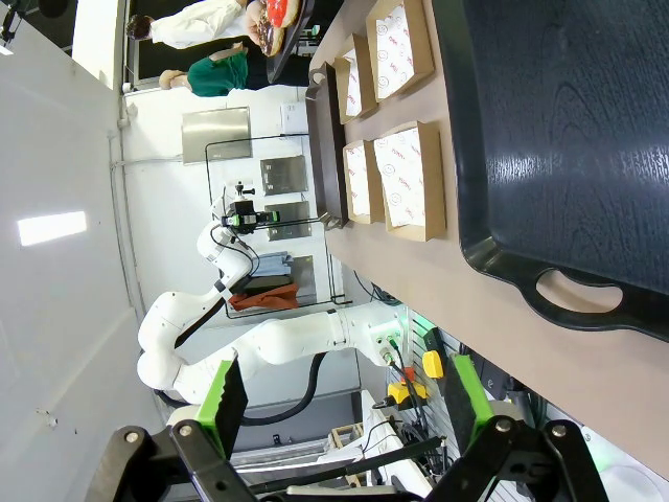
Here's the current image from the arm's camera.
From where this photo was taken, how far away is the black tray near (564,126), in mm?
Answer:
232 millimetres from the camera.
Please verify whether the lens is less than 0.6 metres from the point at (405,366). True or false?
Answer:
false
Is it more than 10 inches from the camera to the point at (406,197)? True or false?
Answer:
true
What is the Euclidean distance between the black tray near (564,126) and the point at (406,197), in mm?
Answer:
I'd say 291 millimetres.
